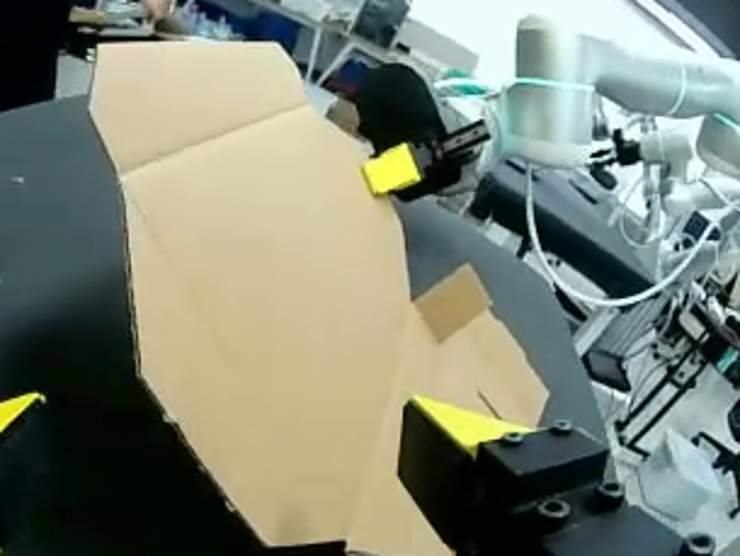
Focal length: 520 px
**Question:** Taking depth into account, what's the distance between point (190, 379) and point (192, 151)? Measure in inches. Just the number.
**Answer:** 4

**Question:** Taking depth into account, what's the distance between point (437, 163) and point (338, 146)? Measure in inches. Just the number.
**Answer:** 4

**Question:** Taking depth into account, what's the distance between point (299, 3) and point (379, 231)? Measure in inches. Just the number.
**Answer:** 169

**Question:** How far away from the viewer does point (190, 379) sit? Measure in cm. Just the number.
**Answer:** 15

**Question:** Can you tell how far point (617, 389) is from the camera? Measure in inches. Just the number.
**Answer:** 71

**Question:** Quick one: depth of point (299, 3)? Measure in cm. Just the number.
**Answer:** 392

